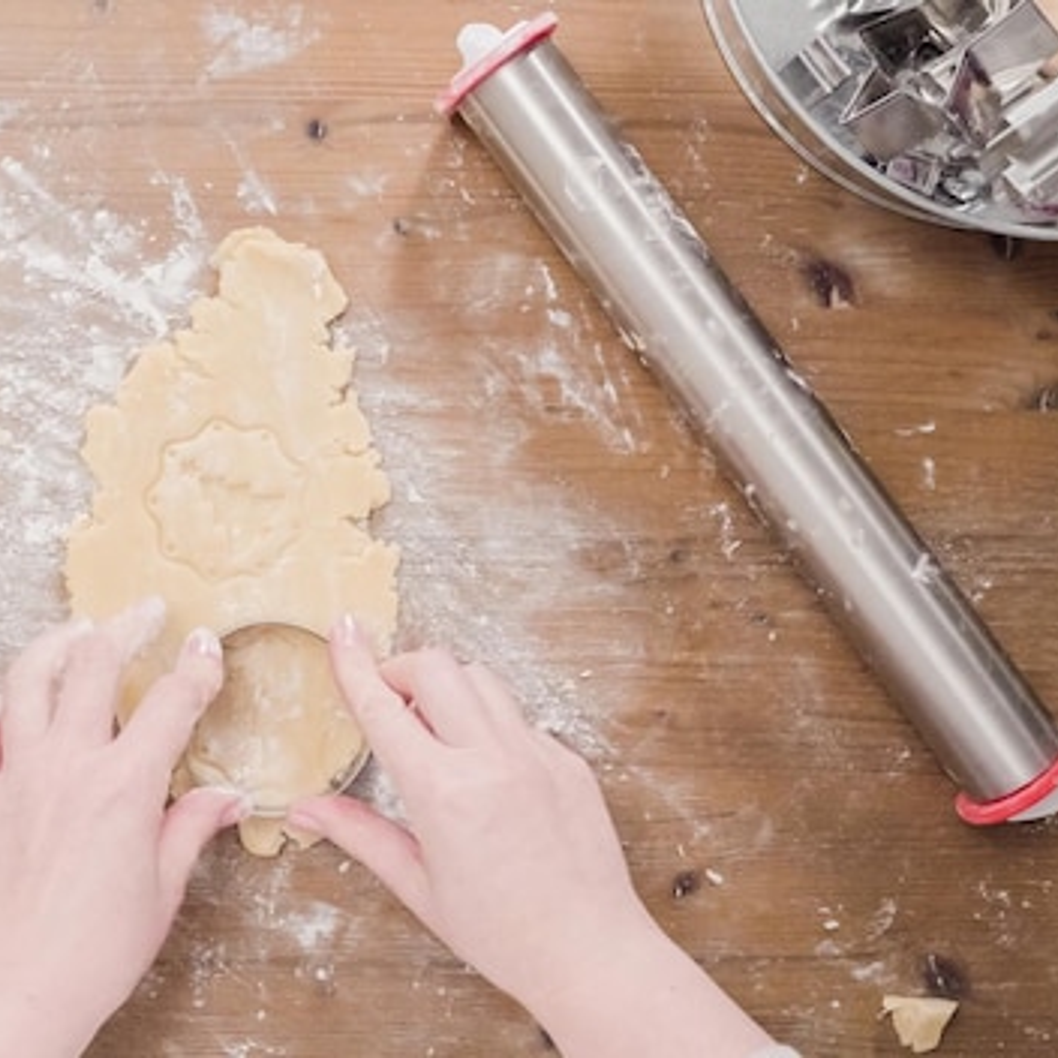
distance camera the round cookie cutter Answer: Measured from the camera, the round cookie cutter is 104.5 cm away.
distance camera the sugar cookie dough seen at (244, 500) Answer: The z-distance from the camera to the sugar cookie dough seen at (244, 500) is 104.6 cm.
What is the distance between the round cookie cutter seen at (241, 683) and the surface at (440, 362), measured point to point? Answer: The vector from the round cookie cutter seen at (241, 683) to the surface at (440, 362) has a length of 15.7 cm.
please estimate depth for the surface at (1, 287) Answer: In camera coordinates, the surface at (1, 287) has a depth of 105.6 cm.
